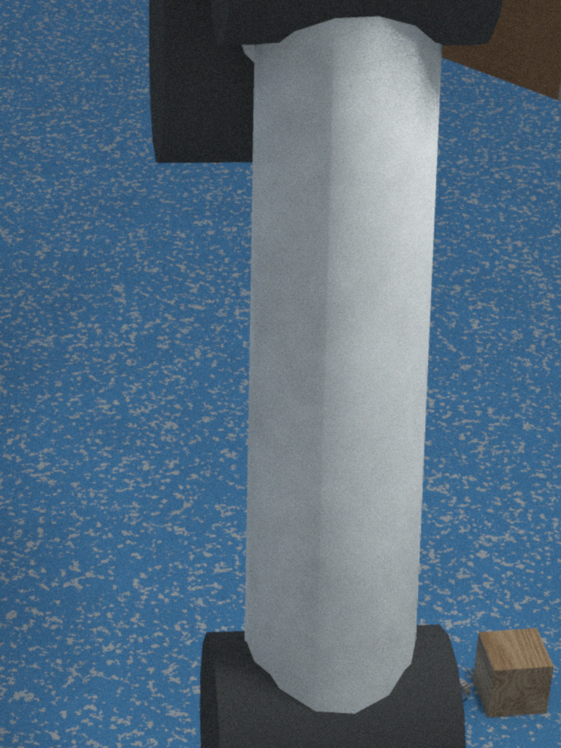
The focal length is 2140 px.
Prompt: Depth estimate for the cube at x=513, y=673, please. In metres, please. Roughly is fine. Format: JSON
Response: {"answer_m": 1.2}

Prompt: Let me know the depth of pixel x=247, y=249. In metres, please. Roughly is fine. Format: JSON
Response: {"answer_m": 1.7}

Prompt: Less than 0.7 m between the lens and pixel x=554, y=485? Format: JSON
Response: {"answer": false}

